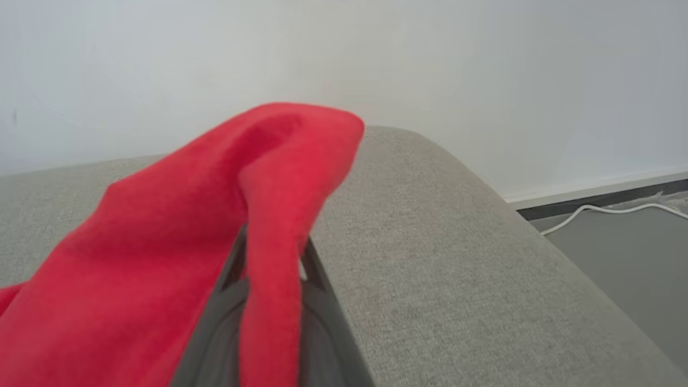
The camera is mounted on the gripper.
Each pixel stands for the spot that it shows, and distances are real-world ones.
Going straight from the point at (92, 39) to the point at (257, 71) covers 20 cm.
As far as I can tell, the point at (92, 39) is 41 cm from the camera.
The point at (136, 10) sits 41 cm from the camera.
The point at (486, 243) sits 28 cm from the camera.
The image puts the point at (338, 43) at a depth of 52 cm.
